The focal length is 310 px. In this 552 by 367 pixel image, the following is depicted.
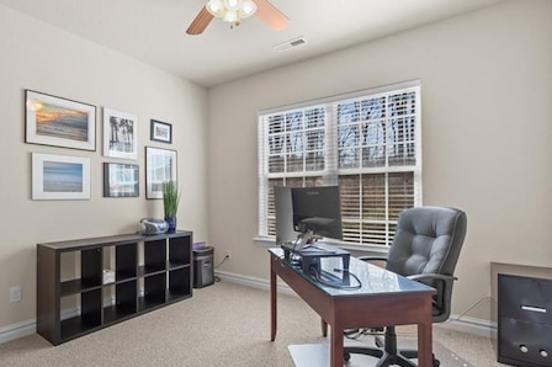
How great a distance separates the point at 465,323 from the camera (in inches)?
114

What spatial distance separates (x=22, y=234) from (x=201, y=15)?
237cm

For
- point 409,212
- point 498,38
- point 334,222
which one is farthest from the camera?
point 498,38

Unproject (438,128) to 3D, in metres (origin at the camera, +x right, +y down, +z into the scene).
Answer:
(1.47, -0.50, 3.10)

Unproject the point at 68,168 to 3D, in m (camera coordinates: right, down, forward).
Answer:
(-2.04, -0.15, 2.81)

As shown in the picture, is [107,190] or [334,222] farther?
[107,190]

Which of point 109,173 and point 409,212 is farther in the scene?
point 109,173

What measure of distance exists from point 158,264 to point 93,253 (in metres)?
0.76

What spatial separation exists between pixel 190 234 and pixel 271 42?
2355 millimetres

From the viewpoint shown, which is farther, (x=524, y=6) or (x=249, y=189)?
(x=249, y=189)

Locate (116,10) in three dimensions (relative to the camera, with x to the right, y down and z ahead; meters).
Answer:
(-1.39, -1.49, 2.56)

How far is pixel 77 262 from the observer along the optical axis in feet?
9.19

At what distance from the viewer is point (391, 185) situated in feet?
10.9

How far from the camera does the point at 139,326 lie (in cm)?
271

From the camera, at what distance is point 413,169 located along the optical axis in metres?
3.18

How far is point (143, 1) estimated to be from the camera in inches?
97.4

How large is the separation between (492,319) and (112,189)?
12.4 ft

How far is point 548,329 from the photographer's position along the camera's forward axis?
2246 mm

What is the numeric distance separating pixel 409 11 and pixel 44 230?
12.5 feet

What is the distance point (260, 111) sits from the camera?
4.09m

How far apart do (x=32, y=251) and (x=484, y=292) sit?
395cm

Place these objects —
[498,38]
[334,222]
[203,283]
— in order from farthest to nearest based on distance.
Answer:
[203,283], [498,38], [334,222]

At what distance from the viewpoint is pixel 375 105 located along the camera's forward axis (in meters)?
3.39
